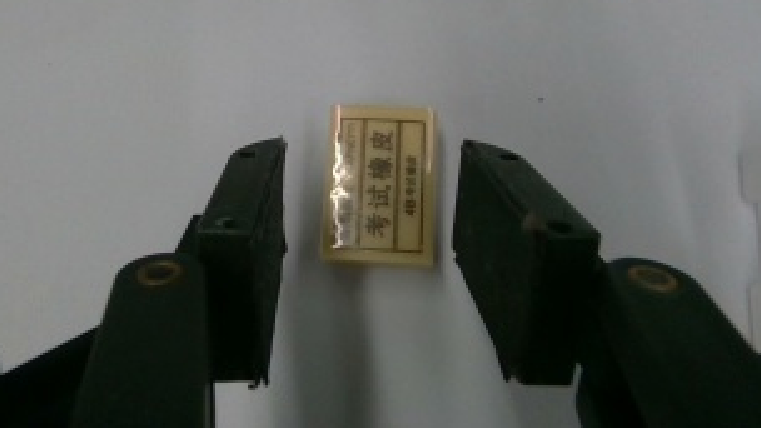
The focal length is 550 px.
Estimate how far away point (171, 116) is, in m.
0.13
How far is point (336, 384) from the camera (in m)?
0.11
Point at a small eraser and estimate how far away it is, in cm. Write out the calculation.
Pixel: (379, 214)
Edges: (376, 261), (383, 109)
Apparent size = √((383 - 376)² + (261 - 109)²) = 152 px
True size ≈ 3.2 cm
Depth = focal length × true size / apparent size = 550 × 3.2 / 152 = 11.6 cm
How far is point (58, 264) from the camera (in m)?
0.12
